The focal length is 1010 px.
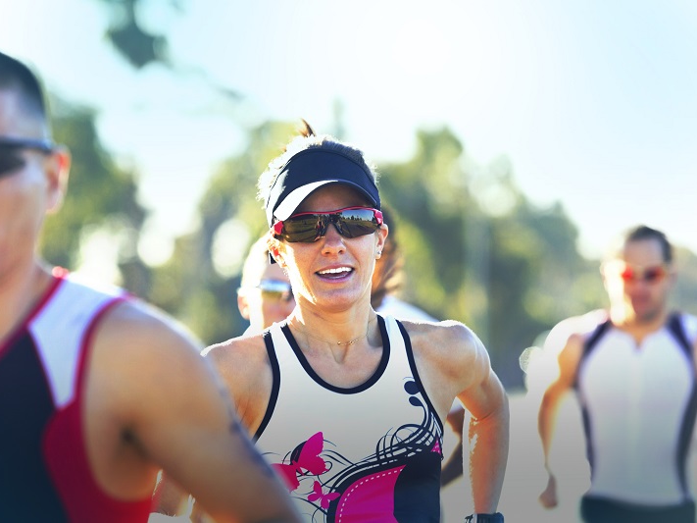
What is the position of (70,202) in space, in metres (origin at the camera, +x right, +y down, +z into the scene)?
(-9.82, -2.08, 35.76)

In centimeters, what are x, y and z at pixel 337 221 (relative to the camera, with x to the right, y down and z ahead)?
(-4, -15, 376)

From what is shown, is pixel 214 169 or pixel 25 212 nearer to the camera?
pixel 25 212

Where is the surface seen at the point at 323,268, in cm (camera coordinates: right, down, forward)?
(-9, 3, 377)

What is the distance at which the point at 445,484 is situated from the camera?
5.30 meters

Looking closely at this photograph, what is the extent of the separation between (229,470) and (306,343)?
1563mm

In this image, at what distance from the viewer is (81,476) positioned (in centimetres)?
212

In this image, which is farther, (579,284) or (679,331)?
(579,284)

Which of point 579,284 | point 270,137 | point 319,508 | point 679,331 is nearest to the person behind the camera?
point 319,508

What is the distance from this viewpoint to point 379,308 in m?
5.63

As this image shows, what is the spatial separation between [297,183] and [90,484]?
73.1 inches

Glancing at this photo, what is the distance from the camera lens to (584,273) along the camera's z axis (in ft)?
210

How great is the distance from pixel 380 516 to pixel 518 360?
4483 cm

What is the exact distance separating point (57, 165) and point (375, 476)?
5.83 ft

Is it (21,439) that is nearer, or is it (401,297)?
(21,439)

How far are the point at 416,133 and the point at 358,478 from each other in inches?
1750

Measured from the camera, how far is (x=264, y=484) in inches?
86.6

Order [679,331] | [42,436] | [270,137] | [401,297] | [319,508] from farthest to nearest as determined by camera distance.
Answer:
1. [270,137]
2. [401,297]
3. [679,331]
4. [319,508]
5. [42,436]

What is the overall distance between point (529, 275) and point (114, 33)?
22.2 meters

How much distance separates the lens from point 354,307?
380 cm

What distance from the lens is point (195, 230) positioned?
42.0 m

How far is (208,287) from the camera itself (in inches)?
1601

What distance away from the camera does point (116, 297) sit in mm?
2272
